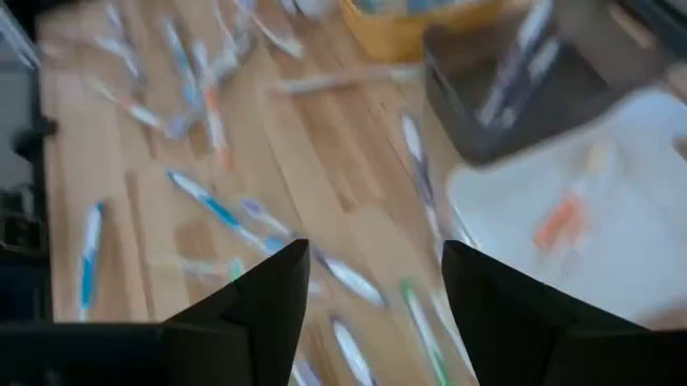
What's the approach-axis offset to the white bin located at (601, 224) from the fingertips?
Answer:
18.8 centimeters.
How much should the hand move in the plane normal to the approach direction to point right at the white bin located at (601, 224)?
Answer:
22.3 centimeters right, then 8.0 centimeters down.
